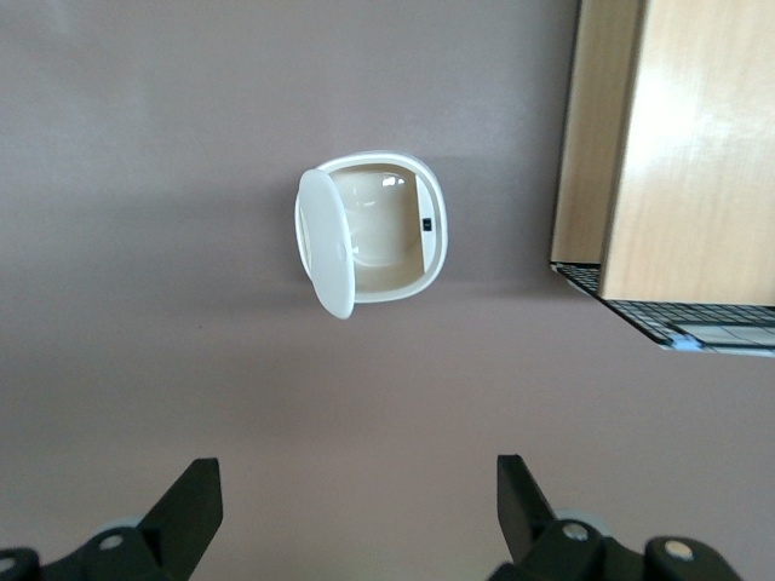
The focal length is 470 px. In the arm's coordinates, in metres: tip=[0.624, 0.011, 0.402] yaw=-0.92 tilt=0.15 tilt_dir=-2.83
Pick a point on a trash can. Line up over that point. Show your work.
Trash can: at (377, 236)
Going straight down, the gripper lands at: (402, 246)
Error right in the image ~ -0.029 m
Error up in the image ~ 0.012 m
Image right, in the arm's axes = (cos(yaw), sin(yaw)) = (cos(-0.92), sin(-0.92)) = (0.606, -0.796)
Image up, in the arm's axes = (-sin(yaw), cos(yaw)) = (0.796, 0.606)
Move = error right * image right + error up * image up = -0.029 * (0.606, -0.796) + 0.012 * (0.796, 0.606) = (-0.008, 0.030) m
Goal = tip + move = (0.624, 0.011) + (-0.008, 0.030) = (0.616, 0.041) m
Distance to move = sqrt((-0.008)**2 + 0.030**2) = 0.031 m
Lined up to begin with (within 0.02 m)? 0.031 >= 0.02, so no
